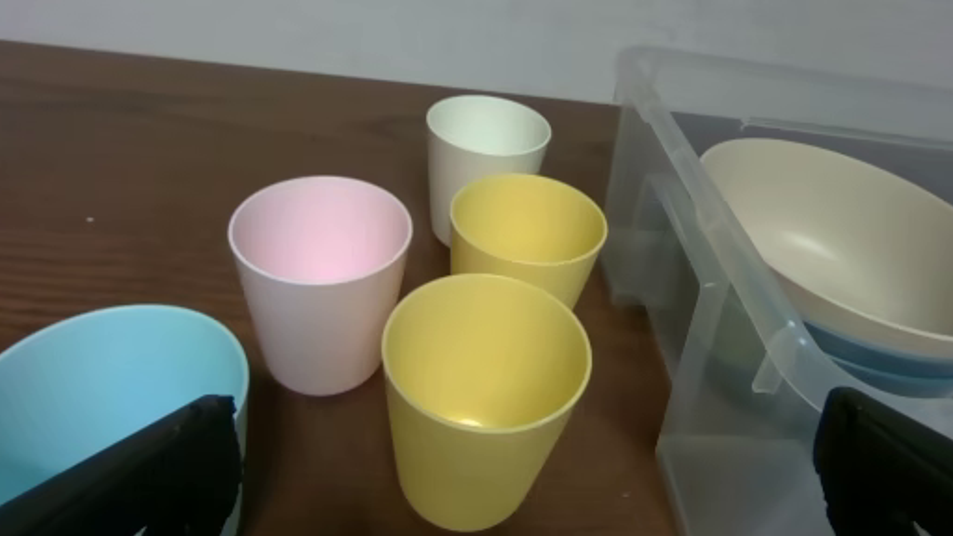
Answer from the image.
For alignment with the pink cup at column 319, row 229, the direction of travel is left.
Straight-line range from the fingertips to the white cup at column 488, row 133: 307 mm.
The gap from the gripper tips to the blue cup at column 116, row 365 is around 180 mm.
Along the tool axis, the pink cup at column 319, row 229 sits beyond the tool tip by 189 mm.
